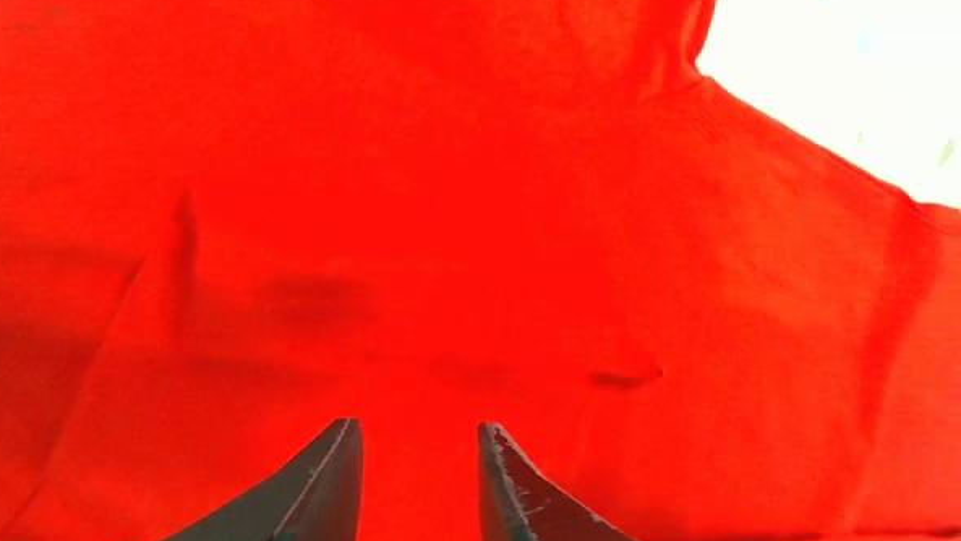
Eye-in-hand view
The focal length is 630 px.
Input: How far apart are the fingertips and the red cloth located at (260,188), in cm? Return JSON.
Output: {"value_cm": 9.0}
